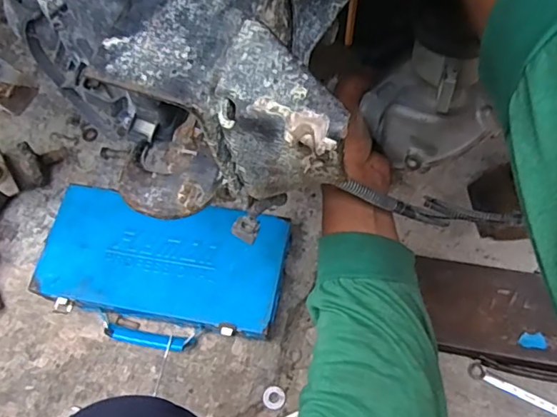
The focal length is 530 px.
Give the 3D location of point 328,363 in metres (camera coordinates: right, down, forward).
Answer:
(0.036, 0.112, 0.382)

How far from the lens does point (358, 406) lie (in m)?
0.360

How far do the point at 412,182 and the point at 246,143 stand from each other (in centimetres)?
55.4

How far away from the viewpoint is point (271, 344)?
67.5 centimetres

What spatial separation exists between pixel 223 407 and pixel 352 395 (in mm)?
338

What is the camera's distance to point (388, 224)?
44.4 cm

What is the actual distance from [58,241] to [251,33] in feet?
1.716

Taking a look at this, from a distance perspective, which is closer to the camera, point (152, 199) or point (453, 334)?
point (152, 199)

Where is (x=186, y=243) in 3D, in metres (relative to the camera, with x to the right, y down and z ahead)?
(-0.118, 0.044, 0.678)

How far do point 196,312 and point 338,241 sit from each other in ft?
0.909

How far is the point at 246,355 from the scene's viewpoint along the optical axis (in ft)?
2.187

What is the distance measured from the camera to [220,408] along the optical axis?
2.160 ft

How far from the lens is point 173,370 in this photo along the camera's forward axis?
668mm

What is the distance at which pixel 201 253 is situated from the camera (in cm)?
67.1

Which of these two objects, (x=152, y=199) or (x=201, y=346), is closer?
(x=152, y=199)

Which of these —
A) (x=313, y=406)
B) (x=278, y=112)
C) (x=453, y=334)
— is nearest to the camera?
(x=278, y=112)

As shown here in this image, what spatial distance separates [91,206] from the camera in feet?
2.322

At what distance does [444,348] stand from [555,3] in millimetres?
506

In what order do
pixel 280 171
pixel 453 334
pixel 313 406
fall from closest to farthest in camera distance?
pixel 280 171, pixel 313 406, pixel 453 334

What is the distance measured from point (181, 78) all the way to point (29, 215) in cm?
60.6

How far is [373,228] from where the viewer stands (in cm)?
43.7

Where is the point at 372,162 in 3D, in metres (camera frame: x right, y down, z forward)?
(0.083, -0.041, 0.466)

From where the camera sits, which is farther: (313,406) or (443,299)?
(443,299)
